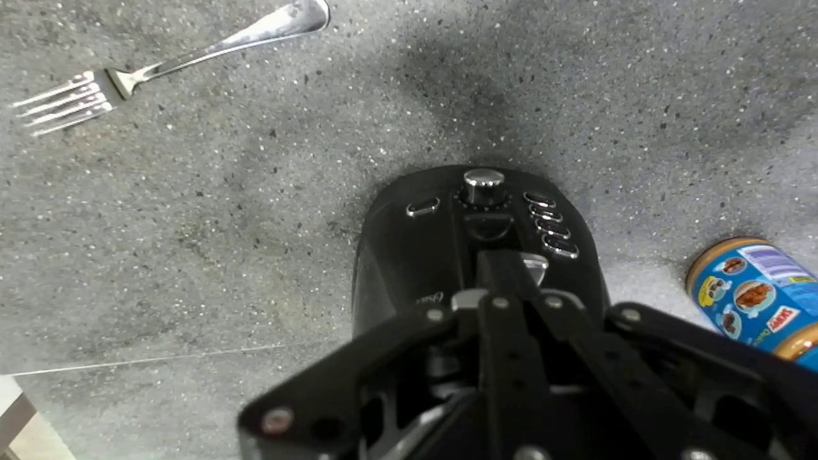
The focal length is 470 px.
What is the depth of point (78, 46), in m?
0.279
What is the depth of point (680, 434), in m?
0.073
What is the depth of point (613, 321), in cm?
11.9
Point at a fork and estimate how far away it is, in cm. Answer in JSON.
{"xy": [98, 90], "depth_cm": 28.9}
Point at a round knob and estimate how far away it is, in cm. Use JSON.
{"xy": [484, 192], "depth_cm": 26.1}
